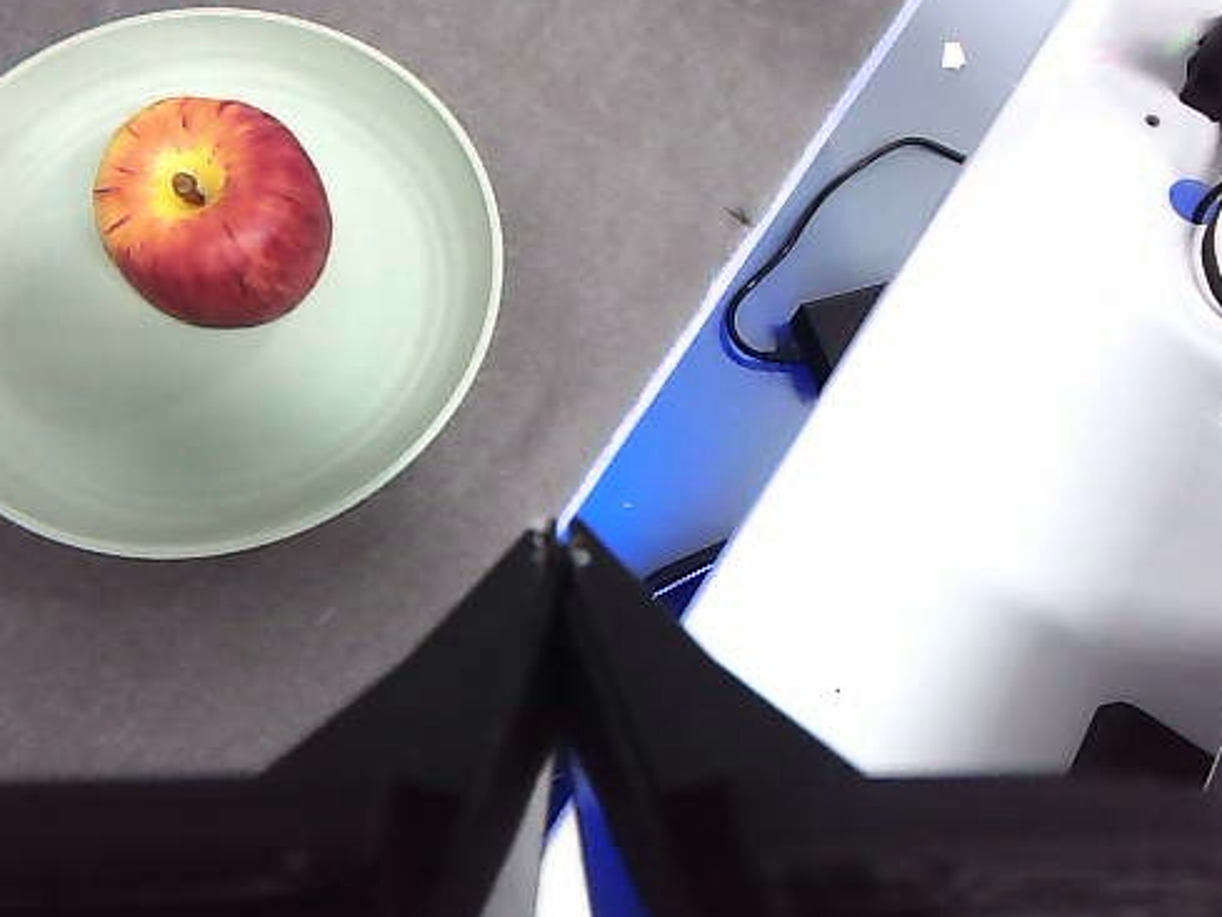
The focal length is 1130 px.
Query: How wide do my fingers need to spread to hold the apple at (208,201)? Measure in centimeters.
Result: approximately 7 centimeters
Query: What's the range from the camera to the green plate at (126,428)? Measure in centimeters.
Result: approximately 38 centimeters
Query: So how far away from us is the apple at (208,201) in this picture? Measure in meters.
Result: approximately 0.36 meters
